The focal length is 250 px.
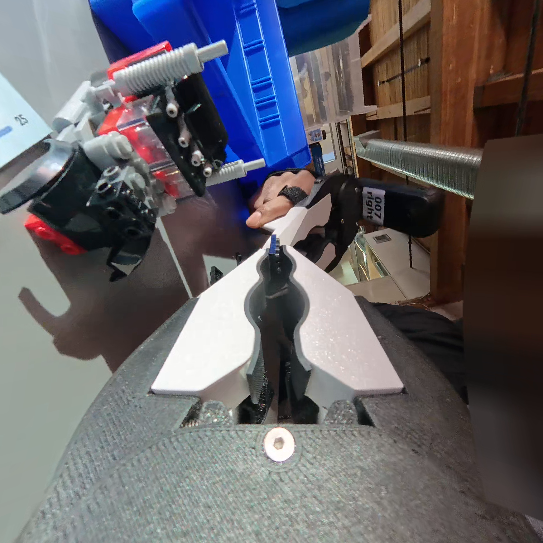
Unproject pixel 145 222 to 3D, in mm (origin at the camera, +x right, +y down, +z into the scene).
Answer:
(-41, -16, 84)

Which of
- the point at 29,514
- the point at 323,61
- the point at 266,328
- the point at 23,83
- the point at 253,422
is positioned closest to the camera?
the point at 29,514

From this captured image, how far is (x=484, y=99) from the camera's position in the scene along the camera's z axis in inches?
112.84

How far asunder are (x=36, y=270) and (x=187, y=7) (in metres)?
0.14

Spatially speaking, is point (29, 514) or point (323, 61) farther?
point (323, 61)

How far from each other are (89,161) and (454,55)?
14.050 feet

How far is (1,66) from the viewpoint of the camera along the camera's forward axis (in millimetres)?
83

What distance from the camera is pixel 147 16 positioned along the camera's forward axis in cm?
12.4

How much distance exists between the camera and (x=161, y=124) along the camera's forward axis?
82 millimetres

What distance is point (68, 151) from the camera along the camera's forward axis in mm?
75

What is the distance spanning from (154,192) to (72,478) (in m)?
0.08

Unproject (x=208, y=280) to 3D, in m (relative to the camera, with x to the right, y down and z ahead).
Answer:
(-0.048, 0.008, 0.195)

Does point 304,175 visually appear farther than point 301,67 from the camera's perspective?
No

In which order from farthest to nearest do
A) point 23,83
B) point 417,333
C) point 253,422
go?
point 417,333 → point 253,422 → point 23,83

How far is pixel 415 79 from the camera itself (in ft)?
15.01

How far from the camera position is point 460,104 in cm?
307.2

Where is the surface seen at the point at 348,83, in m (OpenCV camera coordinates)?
(0.442, -1.065, 1.439)

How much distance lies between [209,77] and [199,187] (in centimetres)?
11.2

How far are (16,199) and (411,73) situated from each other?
6.46 m

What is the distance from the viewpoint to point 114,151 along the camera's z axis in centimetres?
7.8

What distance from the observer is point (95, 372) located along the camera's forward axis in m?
0.09

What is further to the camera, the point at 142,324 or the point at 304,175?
the point at 304,175

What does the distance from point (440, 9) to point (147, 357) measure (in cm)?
435.1
